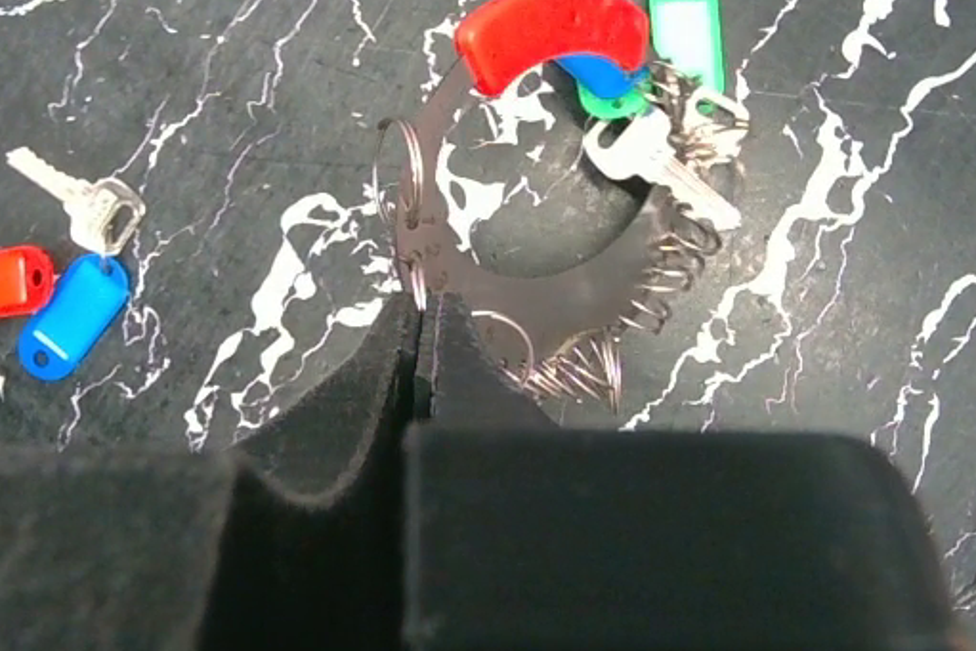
**The loose keys at column 86, row 205 stays put; if you carried the green tag at column 684, row 33 there, would you move it right or left across the image?
A. left
B. right**
A.

**Is it left or right that the blue tag at column 71, row 315 needs to move in order to be horizontally centred in the image?
A. right
B. left**
A.

**the move from the blue tag at column 71, row 315 to the bare silver key at column 659, row 170 in camera left/right, up/down, forward/back?
A. left: 8 inches; down: 2 inches; back: 1 inch
B. right: 8 inches; down: 2 inches; back: 1 inch
C. right: 8 inches; up: 2 inches; back: 1 inch
D. left: 8 inches; up: 2 inches; back: 1 inch**
C.

